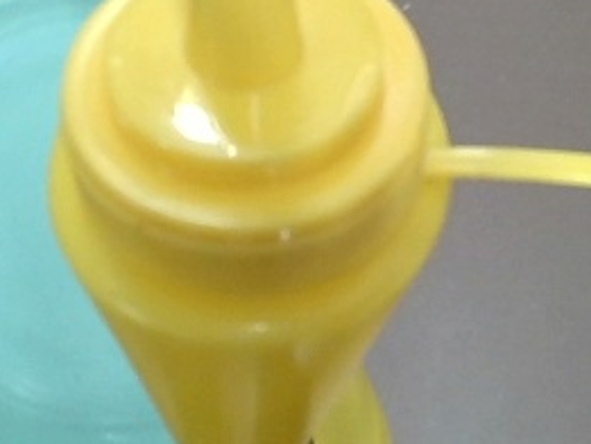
Tell me whether the spot at pixel (388, 331) is closer to the camera than the yellow squeeze bottle at (245, 186). Answer yes or no.
Answer:
no
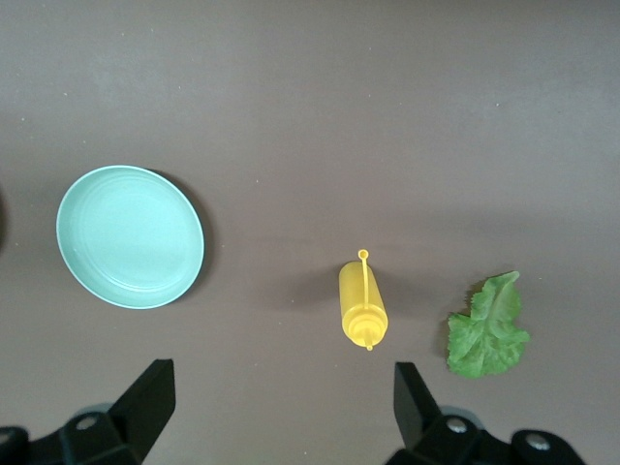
Tell me whether the spot at pixel (247, 436) is closer to the camera than the yellow mustard bottle at (363, 310). Answer yes or no.
Answer:
no
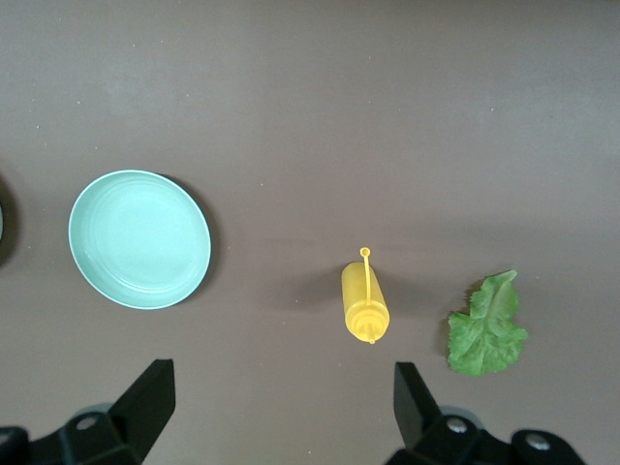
Tell me whether the spot at pixel (528, 143) is closer to the camera than the yellow squeeze bottle at (365, 305). Answer yes or no.
Answer:
no
